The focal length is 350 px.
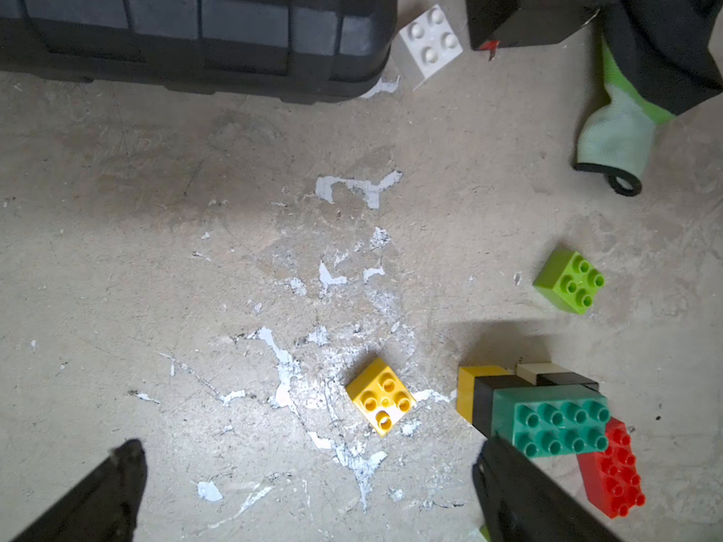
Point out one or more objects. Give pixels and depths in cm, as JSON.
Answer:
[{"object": "loose yellow square studded brick", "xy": [381, 396], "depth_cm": 23.3}, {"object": "small plain black box", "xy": [517, 1], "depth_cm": 21.0}, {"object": "white square brick", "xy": [430, 44], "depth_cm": 22.4}, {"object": "lime green square brick", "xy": [569, 281], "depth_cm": 26.4}, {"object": "long red brick", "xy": [613, 475], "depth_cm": 29.1}, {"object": "part-built giraffe", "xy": [549, 426], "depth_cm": 22.4}]

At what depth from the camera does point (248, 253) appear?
0.717 ft

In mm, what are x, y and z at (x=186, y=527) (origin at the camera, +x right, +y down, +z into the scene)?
(-114, 156, 220)

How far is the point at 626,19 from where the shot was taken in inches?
10.46

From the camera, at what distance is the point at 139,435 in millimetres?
207

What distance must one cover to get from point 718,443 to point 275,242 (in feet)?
1.377

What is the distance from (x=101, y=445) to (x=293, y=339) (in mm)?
131

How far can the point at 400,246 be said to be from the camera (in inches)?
9.83

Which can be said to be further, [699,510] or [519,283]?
[699,510]

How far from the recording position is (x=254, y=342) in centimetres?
22.4

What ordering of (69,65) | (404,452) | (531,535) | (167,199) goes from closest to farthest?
(531,535)
(69,65)
(167,199)
(404,452)

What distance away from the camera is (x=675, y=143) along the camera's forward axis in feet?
1.032

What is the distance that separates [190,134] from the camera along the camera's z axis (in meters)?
0.203

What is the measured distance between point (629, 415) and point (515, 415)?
0.558ft

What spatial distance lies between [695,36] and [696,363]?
242 mm

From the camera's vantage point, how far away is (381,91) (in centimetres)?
23.7

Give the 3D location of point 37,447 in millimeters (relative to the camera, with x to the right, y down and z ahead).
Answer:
(-193, 99, 190)

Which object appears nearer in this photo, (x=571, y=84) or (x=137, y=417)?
(x=137, y=417)
